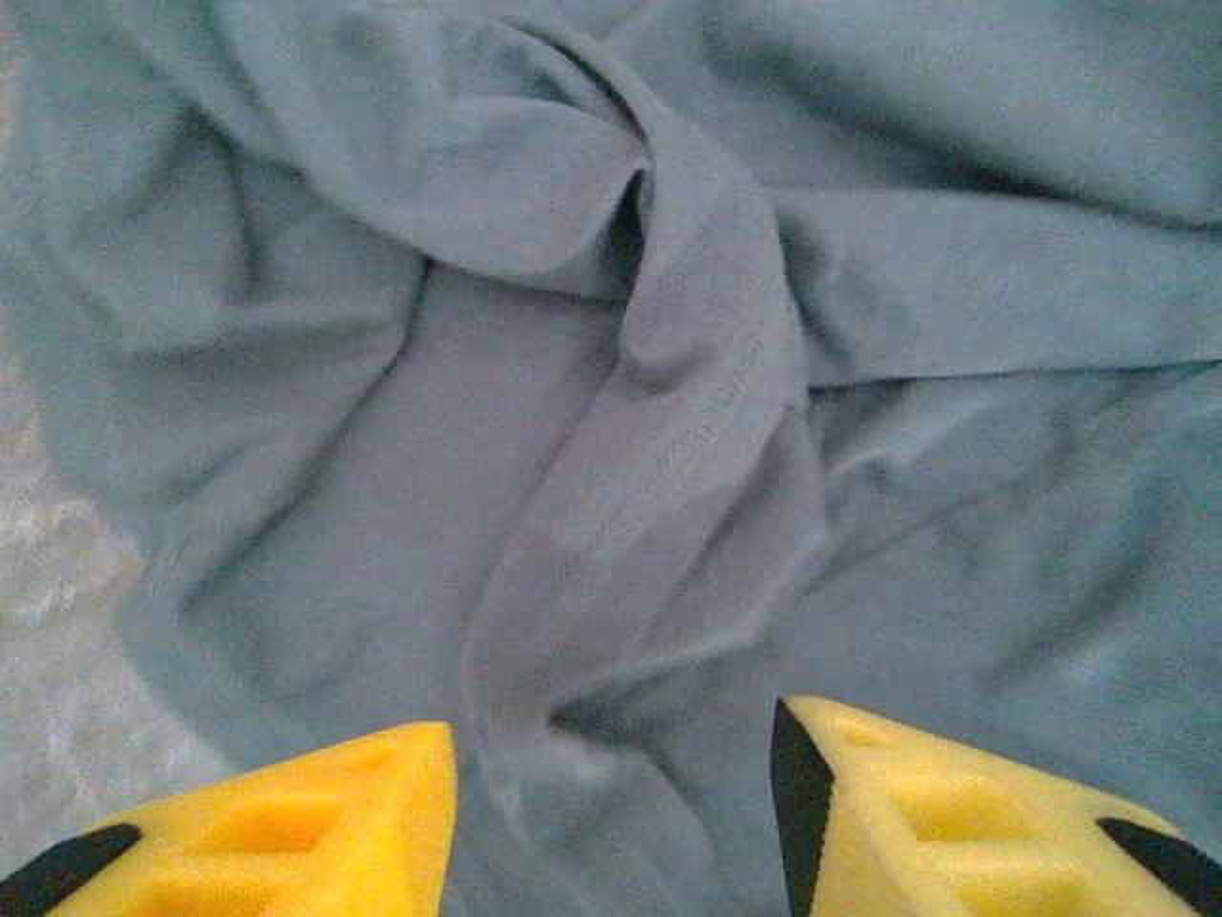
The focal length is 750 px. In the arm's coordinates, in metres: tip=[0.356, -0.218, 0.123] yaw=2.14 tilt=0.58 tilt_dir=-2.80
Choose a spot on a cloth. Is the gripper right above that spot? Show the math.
Cloth: pixel (569, 381)
Going straight down, the gripper lands at: (566, 652)
Offset right in the picture ≈ 0.003 m
Offset up in the picture ≈ 0.068 m
Picture right, in the arm's axes = (cos(yaw), sin(yaw)) = (cos(2.14), sin(2.14)) = (-0.539, 0.842)
Picture up, in the arm's axes = (-sin(yaw), cos(yaw)) = (-0.842, -0.539)
Move = offset right × picture right + offset up × picture up = 0.003 × (-0.539, 0.842) + 0.068 × (-0.842, -0.539) = (-0.059, -0.034) m
New position = tip + move = (0.356, -0.218) + (-0.059, -0.034) = (0.297, -0.252) m
Distance to move = √((-0.059)² + (-0.034)²) = 0.068 m
Lined up (within 0.02 m)? 0.068 ≥ 0.02, so no
